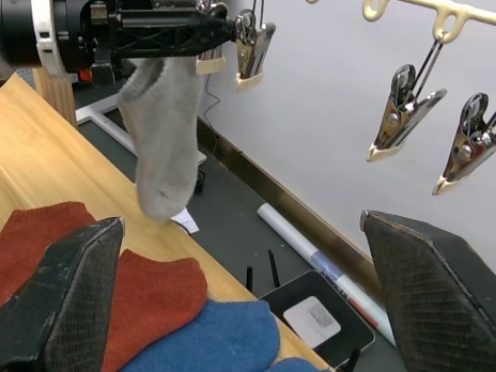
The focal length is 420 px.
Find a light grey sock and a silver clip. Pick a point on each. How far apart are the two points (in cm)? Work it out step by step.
Light grey sock: at (159, 98), depth ≈ 30.0 cm
Silver clip: at (404, 110), depth ≈ 20.3 cm
Difference across the image ≈ 13.4 cm
Depth difference = 30.0 − 20.3 = 9.7 cm
Distance = √(difference across the image² + depth difference²) = √(13.4² + 9.7²) = 16.5 cm
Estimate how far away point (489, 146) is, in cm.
18.4
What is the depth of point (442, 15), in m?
0.179
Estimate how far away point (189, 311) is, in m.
0.331
